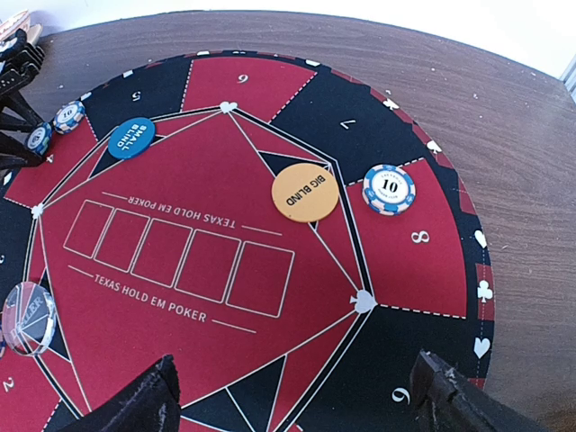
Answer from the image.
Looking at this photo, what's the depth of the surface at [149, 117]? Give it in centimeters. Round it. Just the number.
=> 26
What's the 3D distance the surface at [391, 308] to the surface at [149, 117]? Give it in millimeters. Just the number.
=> 266
